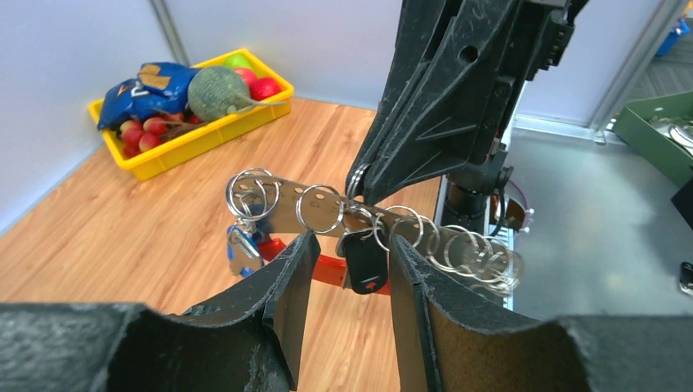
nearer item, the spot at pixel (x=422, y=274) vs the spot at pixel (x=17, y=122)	the spot at pixel (x=422, y=274)
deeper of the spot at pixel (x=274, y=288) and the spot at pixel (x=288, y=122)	the spot at pixel (x=288, y=122)
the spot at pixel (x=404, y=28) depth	17.1 cm
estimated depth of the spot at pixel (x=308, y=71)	87.2 cm
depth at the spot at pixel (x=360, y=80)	84.8 cm
